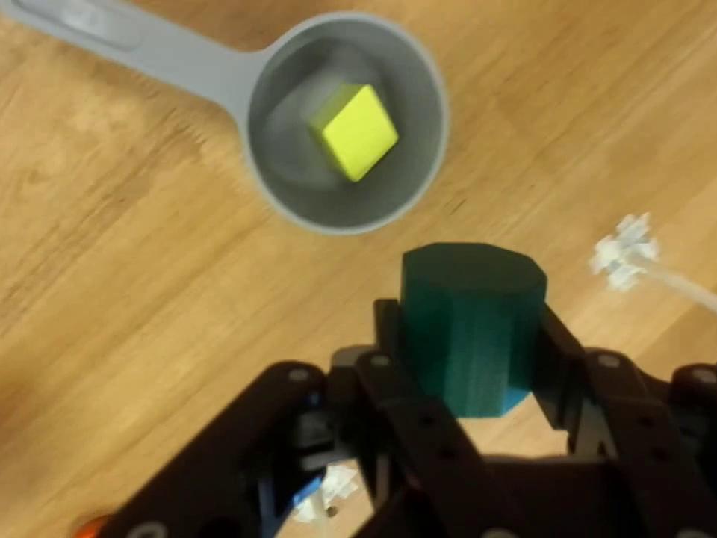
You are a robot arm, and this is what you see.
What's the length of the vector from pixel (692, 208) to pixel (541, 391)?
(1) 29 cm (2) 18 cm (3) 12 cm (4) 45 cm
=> 1
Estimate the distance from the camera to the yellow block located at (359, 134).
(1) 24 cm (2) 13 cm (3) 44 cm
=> 1
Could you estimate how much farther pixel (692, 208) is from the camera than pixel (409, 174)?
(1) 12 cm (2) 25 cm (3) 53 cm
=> 1
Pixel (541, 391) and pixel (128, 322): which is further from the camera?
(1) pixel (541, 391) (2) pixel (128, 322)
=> 2
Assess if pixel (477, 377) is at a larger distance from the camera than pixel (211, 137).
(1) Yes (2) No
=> 2
